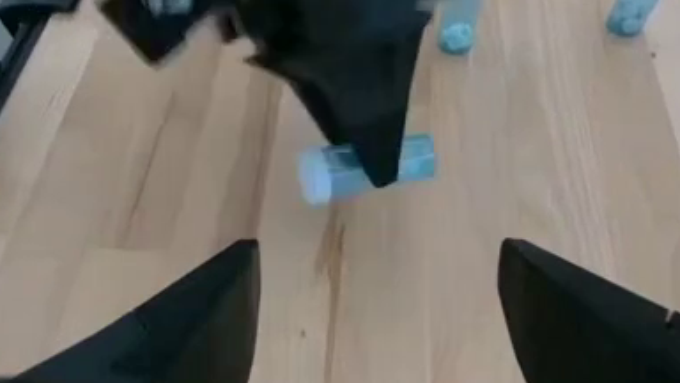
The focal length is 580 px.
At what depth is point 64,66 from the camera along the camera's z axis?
0.385 metres

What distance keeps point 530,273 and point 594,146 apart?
10.68 inches

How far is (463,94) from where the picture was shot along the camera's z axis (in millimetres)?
358

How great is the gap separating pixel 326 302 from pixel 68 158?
7.24 inches

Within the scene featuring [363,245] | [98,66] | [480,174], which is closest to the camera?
[363,245]

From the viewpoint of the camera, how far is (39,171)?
341mm

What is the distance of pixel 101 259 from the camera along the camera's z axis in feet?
1.013

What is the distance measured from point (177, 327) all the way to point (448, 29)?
33.0 cm

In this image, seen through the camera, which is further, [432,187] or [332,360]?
[432,187]

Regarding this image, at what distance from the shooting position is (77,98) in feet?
1.210

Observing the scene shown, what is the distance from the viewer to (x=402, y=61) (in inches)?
9.21

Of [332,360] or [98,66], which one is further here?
[98,66]

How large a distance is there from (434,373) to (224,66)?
23.3 centimetres

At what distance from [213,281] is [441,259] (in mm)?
229

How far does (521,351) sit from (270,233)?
22.6 centimetres

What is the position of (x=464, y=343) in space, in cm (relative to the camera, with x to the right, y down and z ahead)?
(5.9, 7.2, 28.0)

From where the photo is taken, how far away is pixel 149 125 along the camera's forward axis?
35.5 centimetres

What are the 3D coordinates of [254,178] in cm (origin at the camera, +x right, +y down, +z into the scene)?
(-5.0, -0.8, 33.2)

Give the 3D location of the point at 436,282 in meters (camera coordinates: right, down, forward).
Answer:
(0.049, 0.046, 0.296)

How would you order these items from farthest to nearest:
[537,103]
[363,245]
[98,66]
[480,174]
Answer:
1. [98,66]
2. [537,103]
3. [480,174]
4. [363,245]

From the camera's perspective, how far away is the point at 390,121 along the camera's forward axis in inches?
9.63

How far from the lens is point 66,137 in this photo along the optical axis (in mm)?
353

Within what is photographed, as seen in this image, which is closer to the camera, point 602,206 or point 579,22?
point 602,206
